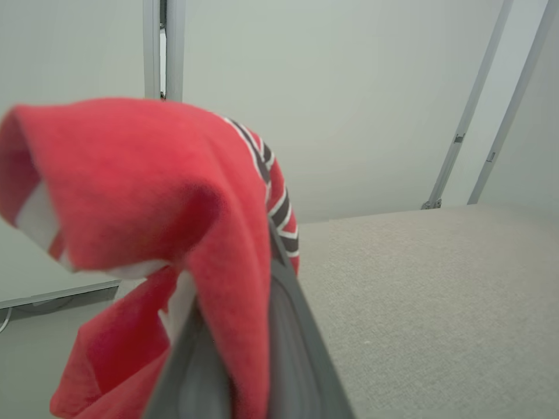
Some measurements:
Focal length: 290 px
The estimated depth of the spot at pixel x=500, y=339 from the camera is 32.6 centimetres.
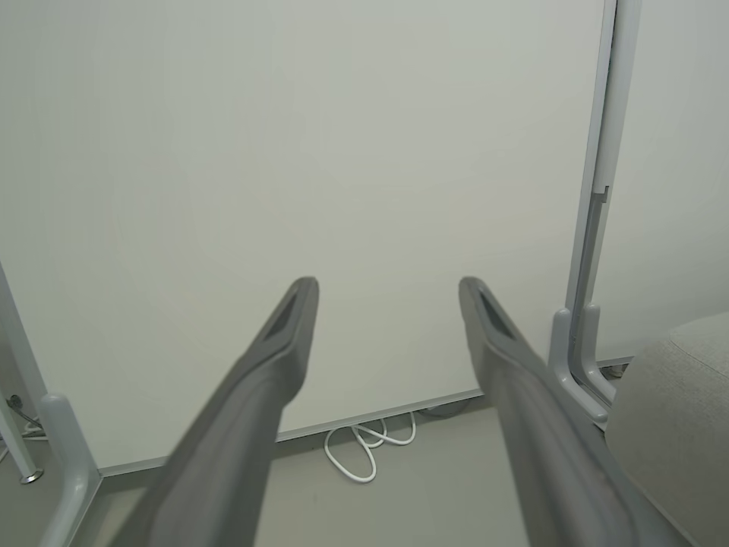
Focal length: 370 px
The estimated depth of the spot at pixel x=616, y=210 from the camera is 71.6 centimetres.
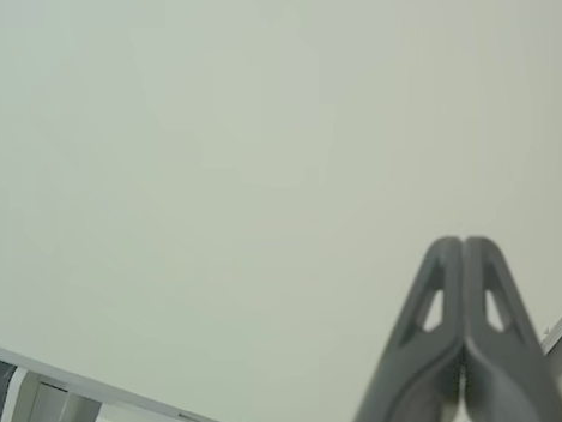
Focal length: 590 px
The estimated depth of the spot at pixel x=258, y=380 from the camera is 93.4 centimetres.
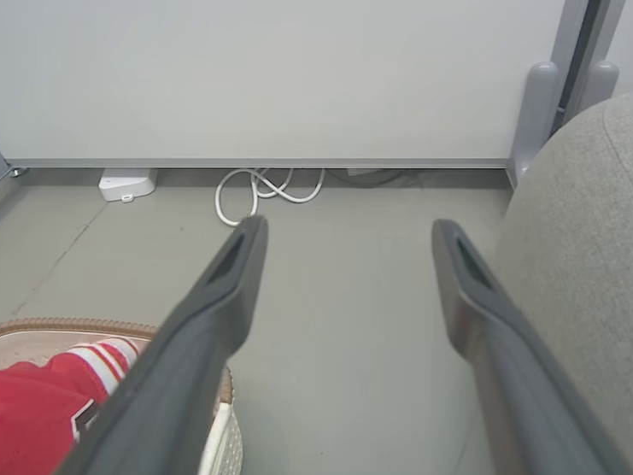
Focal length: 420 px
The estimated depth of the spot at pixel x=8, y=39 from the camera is 63.0 centimetres.
